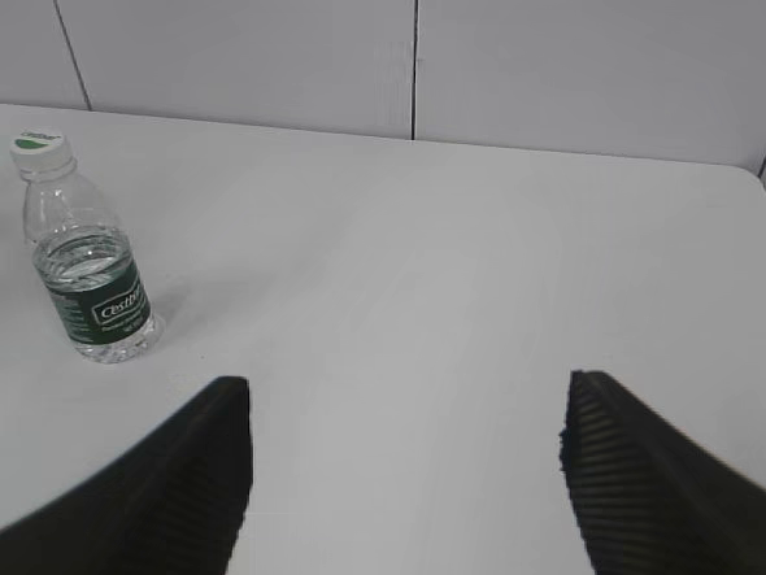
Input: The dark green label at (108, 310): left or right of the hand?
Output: Left.
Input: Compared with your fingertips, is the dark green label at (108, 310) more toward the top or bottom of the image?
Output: Top.
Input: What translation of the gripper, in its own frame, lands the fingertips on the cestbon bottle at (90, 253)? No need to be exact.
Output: Left: 21 cm / down: 8 cm / forward: 30 cm.
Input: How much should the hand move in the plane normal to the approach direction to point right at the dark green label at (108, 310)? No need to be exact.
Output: Left: 21 cm / down: 13 cm.
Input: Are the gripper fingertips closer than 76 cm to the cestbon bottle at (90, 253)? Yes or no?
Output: Yes.
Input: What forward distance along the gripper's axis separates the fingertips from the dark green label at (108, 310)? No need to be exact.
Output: 30 cm.
